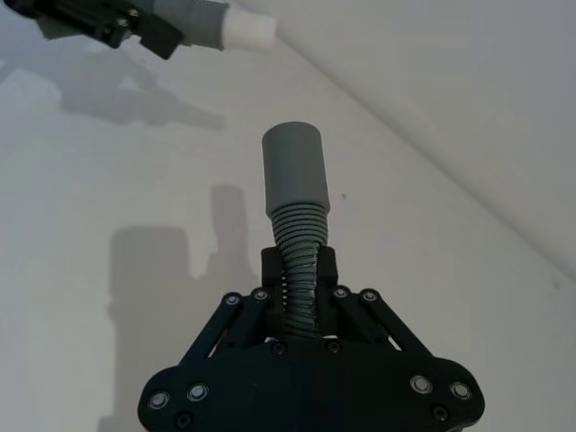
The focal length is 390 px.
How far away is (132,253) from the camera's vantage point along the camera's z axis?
0.290 meters

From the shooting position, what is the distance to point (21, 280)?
25.5 cm

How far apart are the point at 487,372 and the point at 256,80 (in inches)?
14.97

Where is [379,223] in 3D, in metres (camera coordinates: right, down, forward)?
(0.092, 0.008, 0.392)

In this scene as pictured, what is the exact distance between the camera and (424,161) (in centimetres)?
47.4

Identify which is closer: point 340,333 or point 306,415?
point 306,415

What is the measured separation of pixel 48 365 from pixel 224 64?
354mm

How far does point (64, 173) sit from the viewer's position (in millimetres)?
307

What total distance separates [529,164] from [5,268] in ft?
1.649

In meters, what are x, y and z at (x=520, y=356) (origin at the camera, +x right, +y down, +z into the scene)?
(0.213, 0.129, 0.358)

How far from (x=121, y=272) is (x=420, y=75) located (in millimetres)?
397

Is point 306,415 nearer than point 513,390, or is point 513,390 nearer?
point 306,415

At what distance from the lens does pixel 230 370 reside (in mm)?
108

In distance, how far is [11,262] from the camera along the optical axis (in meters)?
0.259

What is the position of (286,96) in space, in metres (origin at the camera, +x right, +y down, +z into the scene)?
(-0.002, -0.142, 0.456)

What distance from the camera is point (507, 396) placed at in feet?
1.082

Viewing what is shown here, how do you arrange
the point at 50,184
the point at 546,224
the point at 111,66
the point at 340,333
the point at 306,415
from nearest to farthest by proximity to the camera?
1. the point at 306,415
2. the point at 340,333
3. the point at 50,184
4. the point at 111,66
5. the point at 546,224

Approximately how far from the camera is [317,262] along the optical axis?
0.540 feet

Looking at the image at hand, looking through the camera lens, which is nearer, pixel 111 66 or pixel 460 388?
pixel 460 388

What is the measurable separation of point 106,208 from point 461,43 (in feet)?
1.301

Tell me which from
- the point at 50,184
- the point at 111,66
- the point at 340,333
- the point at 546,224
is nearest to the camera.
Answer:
the point at 340,333

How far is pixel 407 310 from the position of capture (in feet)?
1.127

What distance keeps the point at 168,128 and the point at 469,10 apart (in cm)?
33.1
